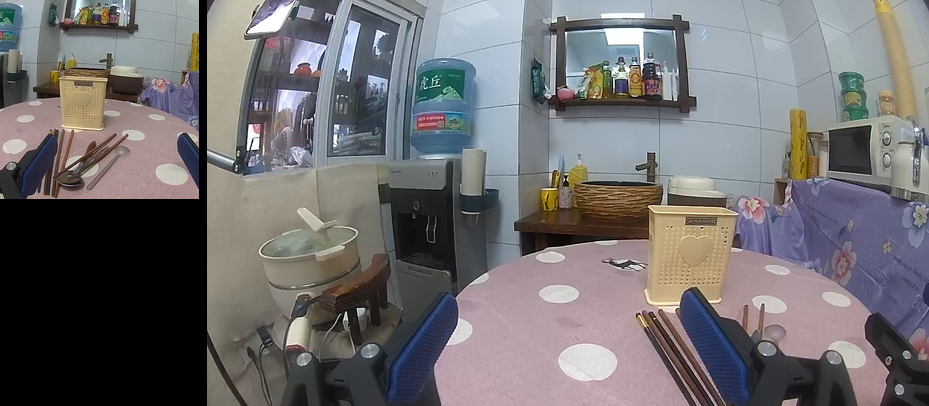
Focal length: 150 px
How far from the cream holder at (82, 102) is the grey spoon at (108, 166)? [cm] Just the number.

20.9

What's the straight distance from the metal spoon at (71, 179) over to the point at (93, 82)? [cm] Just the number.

26.7

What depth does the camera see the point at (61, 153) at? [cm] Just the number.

32.4

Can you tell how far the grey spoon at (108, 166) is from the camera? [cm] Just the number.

28.5

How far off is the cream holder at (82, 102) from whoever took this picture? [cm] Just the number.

43.6

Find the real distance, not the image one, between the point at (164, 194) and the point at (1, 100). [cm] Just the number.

112.4

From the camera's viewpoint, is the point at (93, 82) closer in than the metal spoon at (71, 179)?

no

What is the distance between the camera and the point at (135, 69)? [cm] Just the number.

95.9

